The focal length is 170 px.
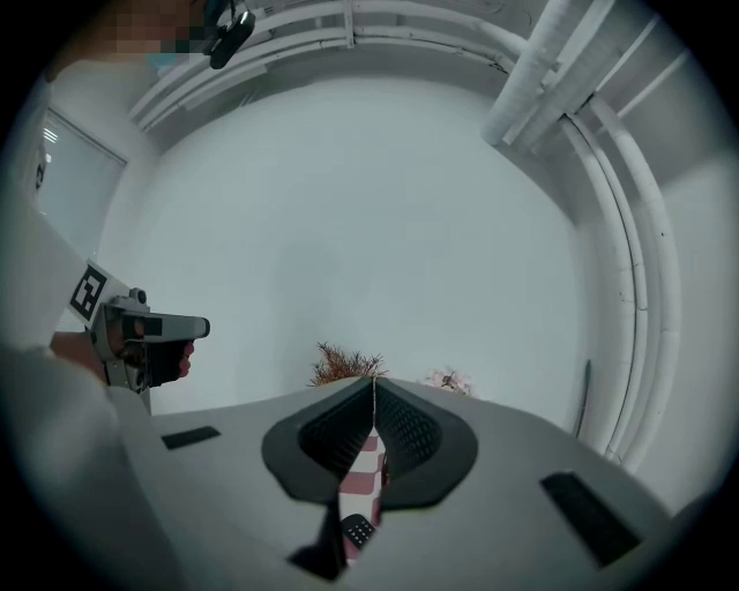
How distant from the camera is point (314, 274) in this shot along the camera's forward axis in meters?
0.604

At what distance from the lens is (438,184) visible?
0.628 m

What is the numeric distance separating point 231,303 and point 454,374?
2.785 feet

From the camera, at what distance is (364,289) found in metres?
0.596

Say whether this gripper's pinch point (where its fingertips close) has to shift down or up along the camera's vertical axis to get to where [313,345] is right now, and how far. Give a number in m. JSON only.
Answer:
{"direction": "down", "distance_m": 0.128}

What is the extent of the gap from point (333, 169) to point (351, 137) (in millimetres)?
212

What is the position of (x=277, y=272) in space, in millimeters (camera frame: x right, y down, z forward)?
(-358, -79, 606)

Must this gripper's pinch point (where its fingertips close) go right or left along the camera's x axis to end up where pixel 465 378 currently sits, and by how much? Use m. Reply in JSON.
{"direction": "right", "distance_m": 0.280}

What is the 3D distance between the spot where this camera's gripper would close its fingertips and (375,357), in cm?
49.3

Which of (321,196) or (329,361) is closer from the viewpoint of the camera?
(329,361)

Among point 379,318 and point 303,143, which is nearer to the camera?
point 379,318

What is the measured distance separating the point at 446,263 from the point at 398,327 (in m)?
0.284

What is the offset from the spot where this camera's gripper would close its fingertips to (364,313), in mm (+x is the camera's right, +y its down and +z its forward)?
(-23, 13, 482)

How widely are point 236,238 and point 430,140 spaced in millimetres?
989

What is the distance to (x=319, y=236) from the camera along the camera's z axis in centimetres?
61.6

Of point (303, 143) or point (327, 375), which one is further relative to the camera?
point (303, 143)

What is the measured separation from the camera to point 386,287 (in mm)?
595

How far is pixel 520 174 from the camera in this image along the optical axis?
0.630 metres

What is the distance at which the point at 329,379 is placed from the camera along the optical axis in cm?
53.9

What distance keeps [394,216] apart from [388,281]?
0.811 ft

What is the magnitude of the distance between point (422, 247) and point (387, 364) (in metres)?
0.427

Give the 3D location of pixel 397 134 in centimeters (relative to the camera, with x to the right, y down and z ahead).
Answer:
(11.6, -75.5, 65.3)

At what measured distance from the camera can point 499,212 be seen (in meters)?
0.613

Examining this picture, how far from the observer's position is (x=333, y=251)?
0.610 metres

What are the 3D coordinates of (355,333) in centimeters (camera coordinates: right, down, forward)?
(-6.2, 13.3, 58.2)
